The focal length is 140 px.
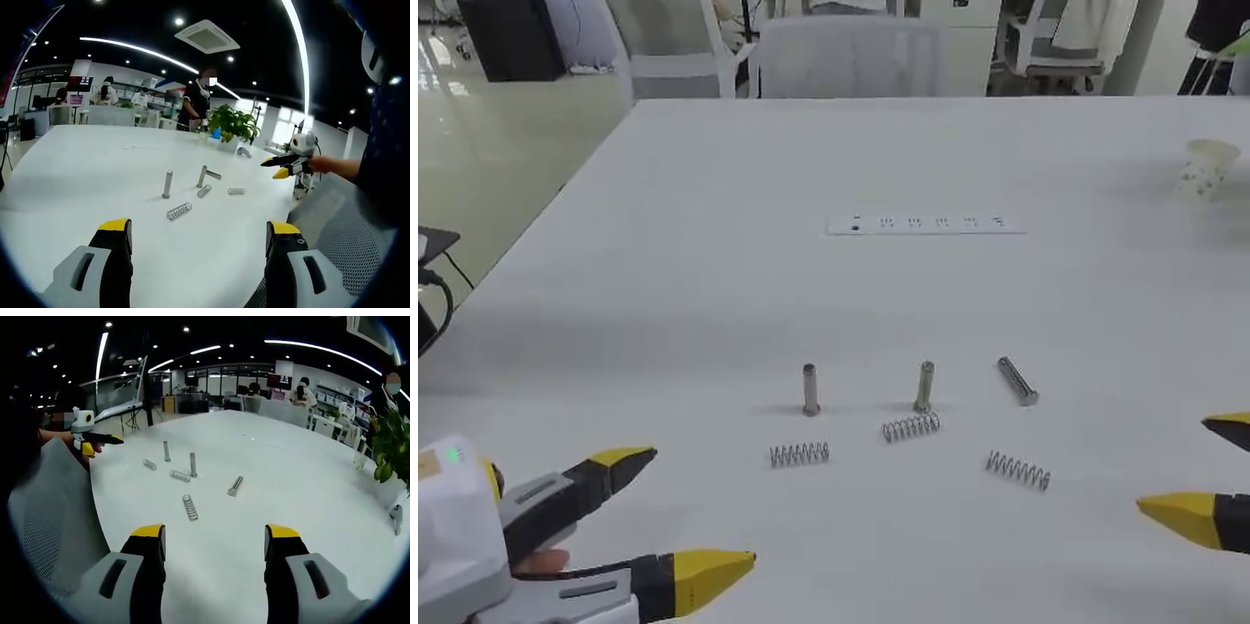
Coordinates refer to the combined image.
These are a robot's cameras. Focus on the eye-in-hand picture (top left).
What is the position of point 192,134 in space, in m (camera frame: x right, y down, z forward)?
(-0.102, -0.268, 1.415)

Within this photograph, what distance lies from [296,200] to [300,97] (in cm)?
332.2

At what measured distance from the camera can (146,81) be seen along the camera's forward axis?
4212mm

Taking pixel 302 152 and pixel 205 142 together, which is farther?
pixel 205 142

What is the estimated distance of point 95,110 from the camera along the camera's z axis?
2.712ft

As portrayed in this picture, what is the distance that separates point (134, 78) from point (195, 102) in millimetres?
4189

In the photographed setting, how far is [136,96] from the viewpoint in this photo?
3267 mm

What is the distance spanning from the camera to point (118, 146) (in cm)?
48.3

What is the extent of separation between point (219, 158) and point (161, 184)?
0.45 meters

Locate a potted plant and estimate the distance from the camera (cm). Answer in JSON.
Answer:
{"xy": [234, 122], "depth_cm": 85.5}

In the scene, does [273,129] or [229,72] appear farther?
[273,129]

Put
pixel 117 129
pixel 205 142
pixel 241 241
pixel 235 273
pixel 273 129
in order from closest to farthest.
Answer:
pixel 235 273 < pixel 241 241 < pixel 117 129 < pixel 205 142 < pixel 273 129

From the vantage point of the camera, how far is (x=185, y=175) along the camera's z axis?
15.55 inches

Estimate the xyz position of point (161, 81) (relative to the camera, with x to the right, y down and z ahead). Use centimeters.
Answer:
(-156.2, -298.9, 448.1)

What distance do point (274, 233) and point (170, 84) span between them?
549.6 cm

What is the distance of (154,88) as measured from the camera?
4361mm

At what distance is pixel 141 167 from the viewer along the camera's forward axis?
368 mm

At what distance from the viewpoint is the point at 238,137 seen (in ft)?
3.05
